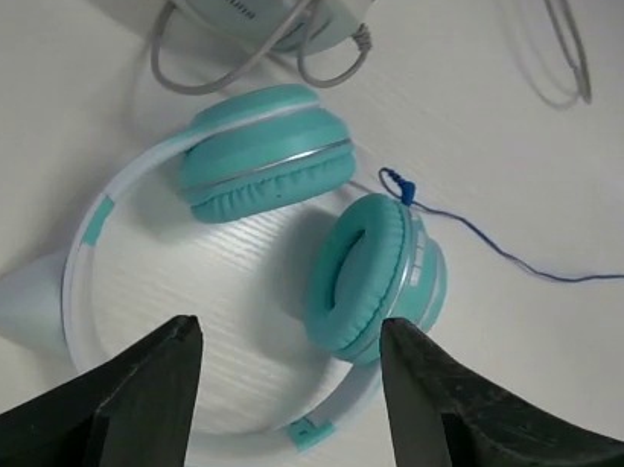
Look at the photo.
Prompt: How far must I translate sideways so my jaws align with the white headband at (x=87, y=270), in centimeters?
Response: left: 9.6

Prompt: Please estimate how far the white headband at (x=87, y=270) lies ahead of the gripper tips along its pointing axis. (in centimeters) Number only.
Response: 8.6

